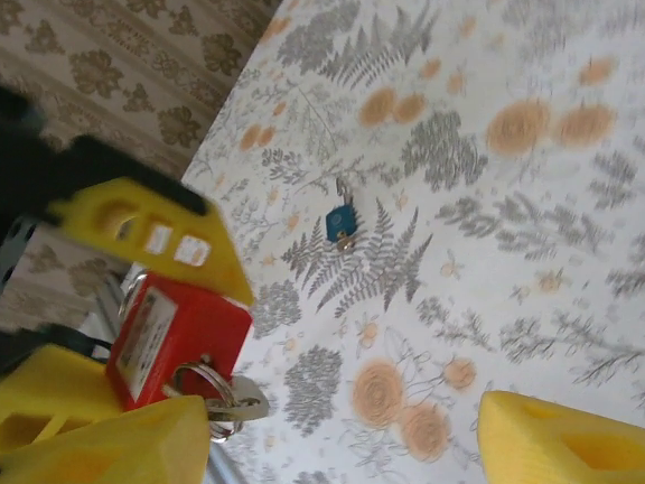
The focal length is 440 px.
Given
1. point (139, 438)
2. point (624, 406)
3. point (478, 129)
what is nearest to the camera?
point (139, 438)

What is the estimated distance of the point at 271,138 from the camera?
0.518 m

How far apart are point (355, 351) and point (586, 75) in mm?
229

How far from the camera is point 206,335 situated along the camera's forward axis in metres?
0.117

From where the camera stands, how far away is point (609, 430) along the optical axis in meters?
0.069

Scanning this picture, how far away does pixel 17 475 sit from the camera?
0.207 ft

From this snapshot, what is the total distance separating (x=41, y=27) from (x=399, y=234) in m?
0.588

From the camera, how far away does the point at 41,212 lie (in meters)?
0.107

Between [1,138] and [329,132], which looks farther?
[329,132]

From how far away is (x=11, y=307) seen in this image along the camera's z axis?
2.165 feet

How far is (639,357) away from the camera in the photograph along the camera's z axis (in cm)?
18.6

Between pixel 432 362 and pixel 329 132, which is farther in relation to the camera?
pixel 329 132

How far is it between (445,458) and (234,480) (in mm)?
178

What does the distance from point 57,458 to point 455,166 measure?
286 mm

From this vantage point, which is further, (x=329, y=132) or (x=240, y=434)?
(x=329, y=132)

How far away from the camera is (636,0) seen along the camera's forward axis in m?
0.258

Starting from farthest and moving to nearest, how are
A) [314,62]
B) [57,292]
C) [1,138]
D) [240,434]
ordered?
[57,292]
[314,62]
[240,434]
[1,138]

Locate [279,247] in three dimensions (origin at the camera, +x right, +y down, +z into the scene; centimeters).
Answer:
(-4.0, 0.5, 41.6)

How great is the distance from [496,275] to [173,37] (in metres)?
0.648

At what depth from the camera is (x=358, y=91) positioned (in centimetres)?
43.1

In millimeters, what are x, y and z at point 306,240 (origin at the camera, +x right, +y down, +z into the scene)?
(-14, -2, 392)

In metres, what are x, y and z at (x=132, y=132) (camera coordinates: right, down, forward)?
(-0.296, -0.171, 0.693)

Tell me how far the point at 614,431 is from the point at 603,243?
0.585 ft
